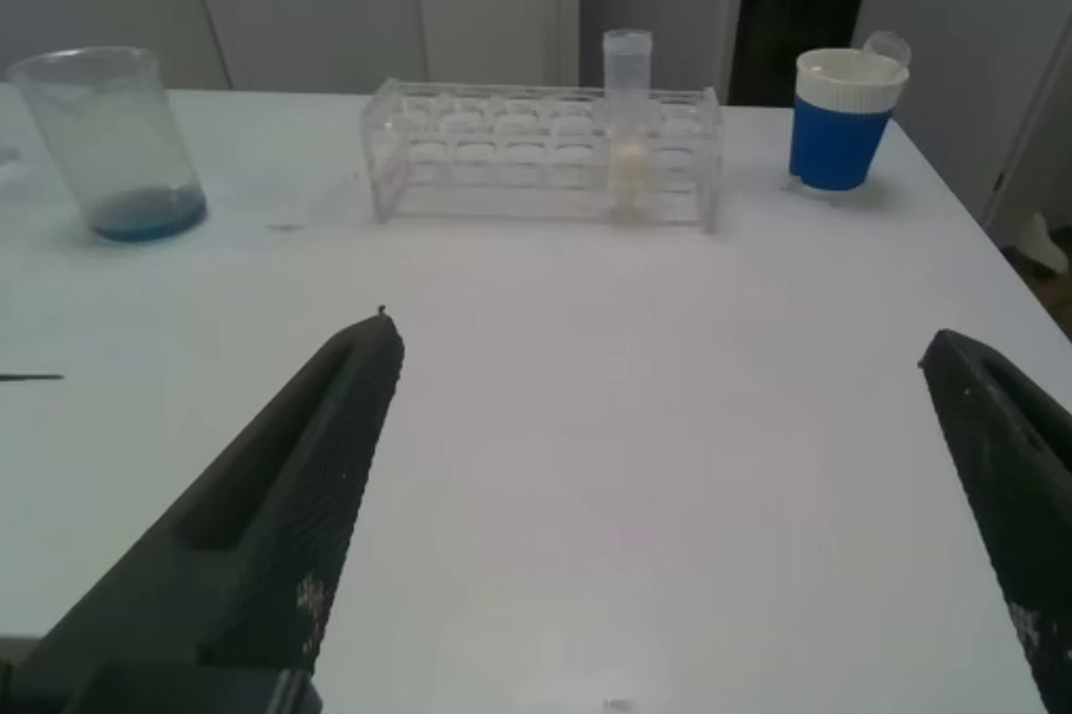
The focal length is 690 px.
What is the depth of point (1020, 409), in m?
0.099
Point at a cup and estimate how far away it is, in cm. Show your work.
Position in the image: (94, 94)
Edge pixels: (76, 49), (142, 241)
Apparent size = sqrt((142 - 76)^2 + (241 - 49)^2) = 203 px
Physical size: about 12.3 cm
Distance = focal length * physical size / apparent size = 690 * 12.3 / 203 = 41.8 cm
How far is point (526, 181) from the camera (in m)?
0.507
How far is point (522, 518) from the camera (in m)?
0.297
